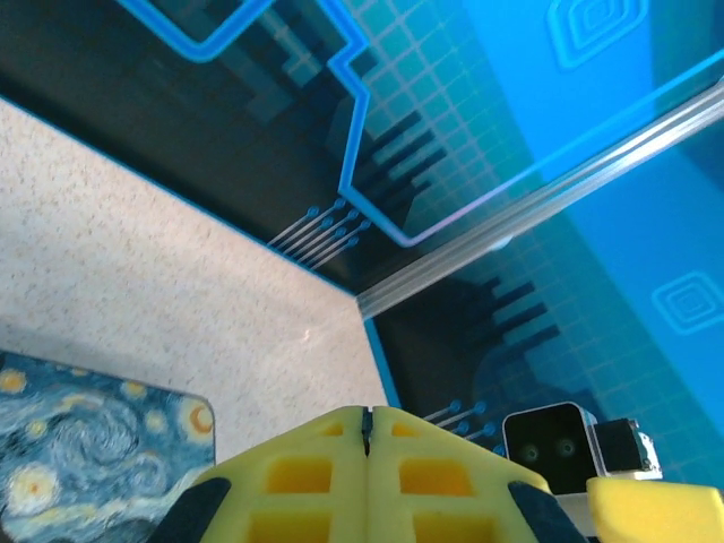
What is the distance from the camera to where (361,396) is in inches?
26.96

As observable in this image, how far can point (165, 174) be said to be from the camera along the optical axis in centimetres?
54.9

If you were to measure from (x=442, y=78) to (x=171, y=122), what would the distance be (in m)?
0.331

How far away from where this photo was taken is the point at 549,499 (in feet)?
0.190

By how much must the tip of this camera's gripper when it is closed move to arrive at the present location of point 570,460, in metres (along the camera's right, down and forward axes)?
(0.097, 0.056, 0.113)

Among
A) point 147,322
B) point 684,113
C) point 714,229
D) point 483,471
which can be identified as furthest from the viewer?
point 684,113

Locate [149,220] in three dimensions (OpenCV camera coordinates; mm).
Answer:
(-237, -57, 490)

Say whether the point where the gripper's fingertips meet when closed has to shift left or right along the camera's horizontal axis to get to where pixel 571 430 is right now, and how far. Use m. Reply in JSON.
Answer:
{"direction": "right", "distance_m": 0.100}

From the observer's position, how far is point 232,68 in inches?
18.36

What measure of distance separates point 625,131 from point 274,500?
2.742 feet

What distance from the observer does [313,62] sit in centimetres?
48.8

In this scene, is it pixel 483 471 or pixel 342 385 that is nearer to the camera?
pixel 483 471

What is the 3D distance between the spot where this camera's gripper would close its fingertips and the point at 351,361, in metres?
0.633

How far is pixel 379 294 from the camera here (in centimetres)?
88.4

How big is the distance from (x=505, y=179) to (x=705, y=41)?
12.52 inches

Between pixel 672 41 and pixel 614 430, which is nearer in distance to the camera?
pixel 614 430

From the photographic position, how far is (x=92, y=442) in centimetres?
24.3

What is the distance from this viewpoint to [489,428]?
0.710 metres

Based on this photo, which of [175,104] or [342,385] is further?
[342,385]

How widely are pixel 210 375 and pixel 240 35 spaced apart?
1.137 ft

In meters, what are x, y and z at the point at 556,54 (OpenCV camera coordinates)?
(0.252, -0.280, 0.566)

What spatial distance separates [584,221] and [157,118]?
662 mm

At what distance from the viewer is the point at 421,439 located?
0.075 metres

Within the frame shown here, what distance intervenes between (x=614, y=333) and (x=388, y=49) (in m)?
0.519

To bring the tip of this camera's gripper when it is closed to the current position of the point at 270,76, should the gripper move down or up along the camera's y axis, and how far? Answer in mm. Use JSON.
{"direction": "up", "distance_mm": 250}

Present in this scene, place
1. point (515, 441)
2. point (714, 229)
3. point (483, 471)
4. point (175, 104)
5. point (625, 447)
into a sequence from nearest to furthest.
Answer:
point (483, 471), point (625, 447), point (515, 441), point (175, 104), point (714, 229)

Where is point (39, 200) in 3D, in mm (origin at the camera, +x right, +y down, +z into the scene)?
(-284, -62, 383)
